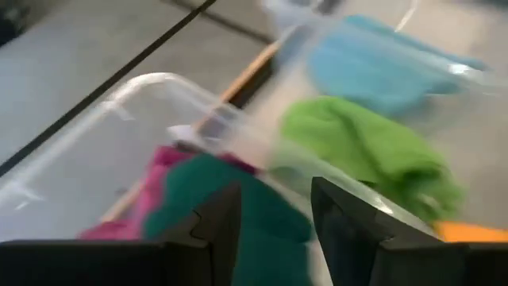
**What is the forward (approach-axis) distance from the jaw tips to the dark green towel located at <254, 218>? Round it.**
0.04 metres ahead.

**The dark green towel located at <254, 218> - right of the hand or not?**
no

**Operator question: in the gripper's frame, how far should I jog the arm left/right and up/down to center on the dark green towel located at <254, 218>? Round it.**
It's 0.01 metres left and 0.04 metres down in the gripper's frame.

